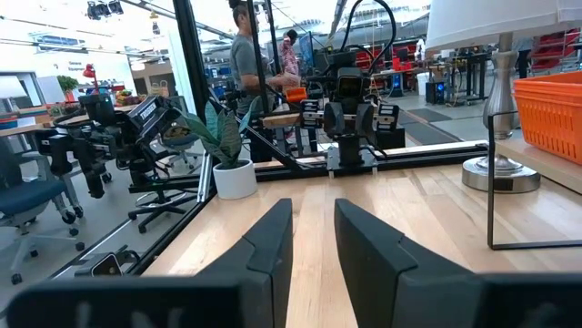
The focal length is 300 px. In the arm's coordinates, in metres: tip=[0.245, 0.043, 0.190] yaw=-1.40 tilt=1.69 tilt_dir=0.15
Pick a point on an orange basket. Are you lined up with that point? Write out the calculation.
Orange basket: pixel (548, 95)
Where the gripper would land if it went straight down: below the picture
Gap right in the picture ≈ 0.246 m
Gap up in the picture ≈ 0.192 m
Picture right, in the arm's axes = (cos(yaw), sin(yaw)) = (cos(-1.40), sin(-1.40)) = (0.170, -0.985)
Picture up, in the arm's axes = (-sin(yaw), cos(yaw)) = (0.985, 0.170)
Move = gap right × picture right + gap up × picture up = 0.246 × (0.170, -0.985) + 0.192 × (0.985, 0.170) = (0.231, -0.210) m
Target = tip + move = (0.245, 0.043) + (0.231, -0.210) = (0.476, -0.167) m
Distance to move = √(0.231² + (-0.210)²) = 0.312 m
Lined up (within 0.02 m)? 0.312 ≥ 0.02, so no
